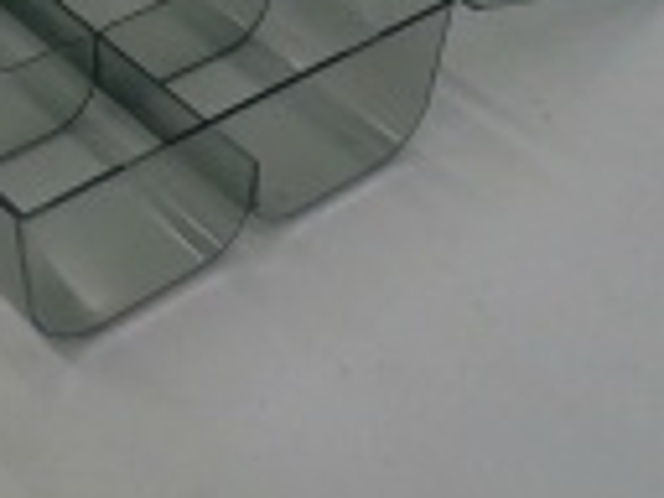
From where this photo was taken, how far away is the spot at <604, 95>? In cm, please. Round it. 33 cm
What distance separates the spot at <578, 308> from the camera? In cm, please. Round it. 27 cm
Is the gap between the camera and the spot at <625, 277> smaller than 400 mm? yes
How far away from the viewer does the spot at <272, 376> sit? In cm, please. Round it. 25 cm
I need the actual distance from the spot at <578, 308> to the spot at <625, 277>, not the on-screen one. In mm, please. 17 mm
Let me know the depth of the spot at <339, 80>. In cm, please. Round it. 26 cm
